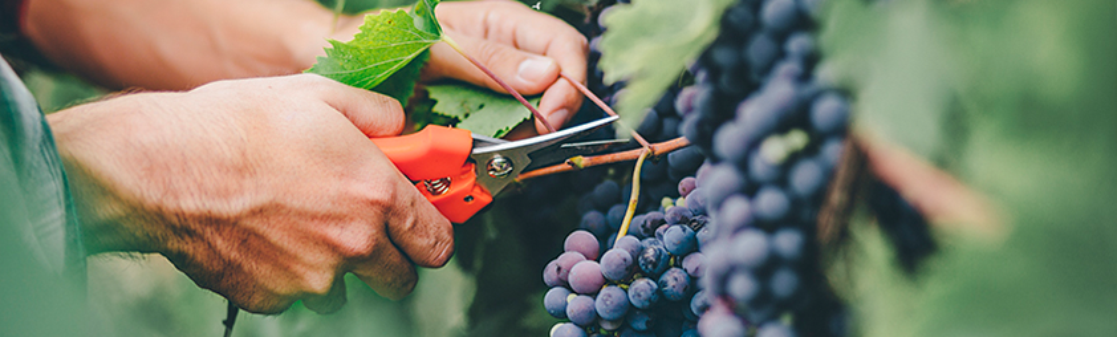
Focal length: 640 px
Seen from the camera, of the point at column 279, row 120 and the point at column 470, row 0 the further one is the point at column 470, row 0.
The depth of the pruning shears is 27 cm.
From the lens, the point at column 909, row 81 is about 12 cm away.
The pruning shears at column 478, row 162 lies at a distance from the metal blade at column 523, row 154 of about 2 cm.
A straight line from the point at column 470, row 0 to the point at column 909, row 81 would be 27 cm long.
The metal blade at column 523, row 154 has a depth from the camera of 26 cm.
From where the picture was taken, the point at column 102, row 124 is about 24 cm away.
